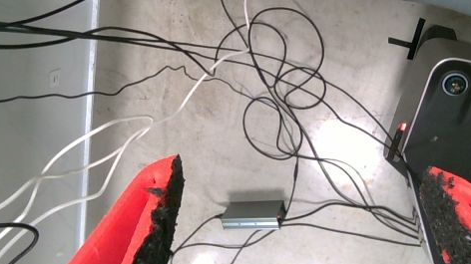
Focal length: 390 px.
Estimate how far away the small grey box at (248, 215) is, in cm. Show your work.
True size ~ 23.0 cm
Edges: (221, 216), (284, 214)
Size in pixels = sqrt((284 - 221)**2 + (216 - 214)**2) = 63 px
Distance = focal length * true size / size in pixels = 390 * 23.0 / 63 = 142.4 cm
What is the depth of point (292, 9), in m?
1.179
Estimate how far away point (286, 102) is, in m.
1.276
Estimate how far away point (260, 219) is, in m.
1.348
